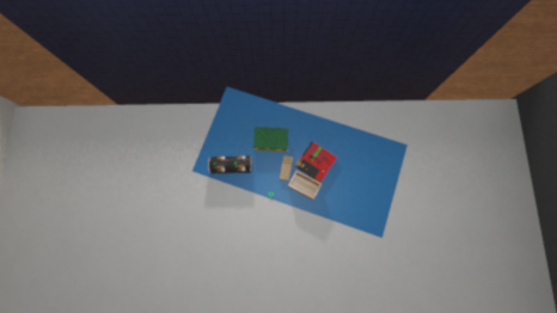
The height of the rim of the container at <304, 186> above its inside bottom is 4.3 centimeters.
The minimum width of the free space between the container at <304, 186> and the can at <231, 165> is 11.9 centimeters.
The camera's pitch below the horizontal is 77 degrees.
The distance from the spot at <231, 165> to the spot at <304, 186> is 23.5 centimeters.
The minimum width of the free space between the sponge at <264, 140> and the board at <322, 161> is 4.7 centimeters.
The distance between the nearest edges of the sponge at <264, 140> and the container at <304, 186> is 7.4 centimeters.
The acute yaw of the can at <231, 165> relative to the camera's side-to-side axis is 1 degree.
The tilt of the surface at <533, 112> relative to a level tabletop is 90 degrees.
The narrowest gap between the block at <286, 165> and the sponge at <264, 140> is 1.5 centimeters.
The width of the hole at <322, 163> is 4.0 centimeters.
